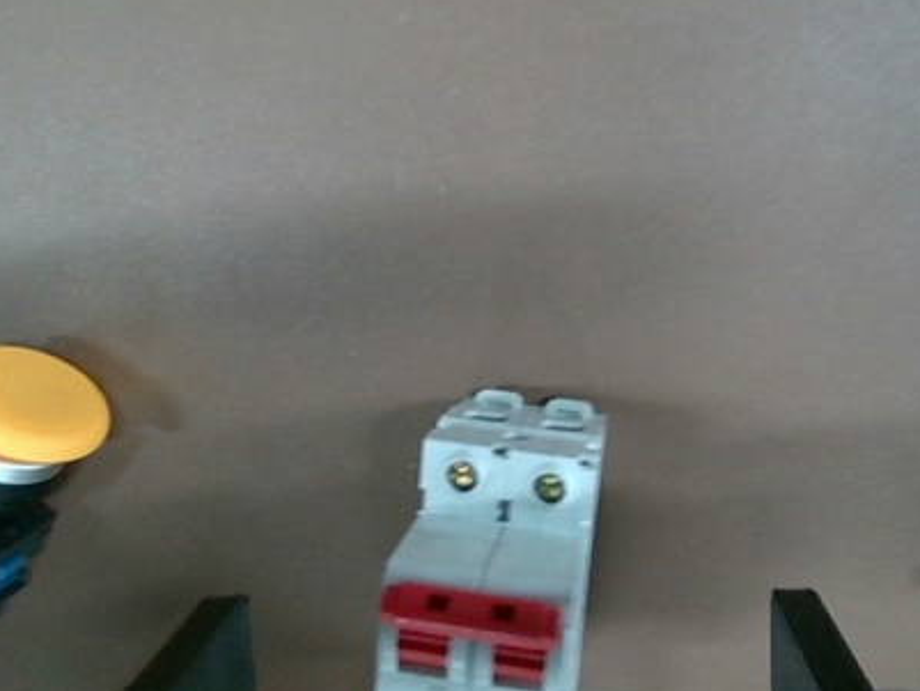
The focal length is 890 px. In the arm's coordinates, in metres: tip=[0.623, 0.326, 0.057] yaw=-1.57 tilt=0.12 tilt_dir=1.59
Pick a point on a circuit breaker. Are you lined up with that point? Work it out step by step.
Circuit breaker: pixel (499, 524)
Where the gripper would land: (511, 609)
Offset right in the picture ≈ -0.005 m
Offset up in the picture ≈ 0.009 m
Picture right, in the arm's axes = (cos(yaw), sin(yaw)) = (cos(-1.57), sin(-1.57)) = (0.001, -1.000)
Picture up, in the arm's axes = (-sin(yaw), cos(yaw)) = (1.000, 0.001)
Move = offset right × picture right + offset up × picture up = -0.005 × (0.001, -1.000) + 0.009 × (1.000, 0.001) = (0.009, 0.005) m
New position = tip + move = (0.623, 0.326) + (0.009, 0.005) = (0.632, 0.331) m
Distance to move = √(0.009² + 0.005²) = 0.010 m
Lined up (within 0.02 m)? 0.010 < 0.02, so yes
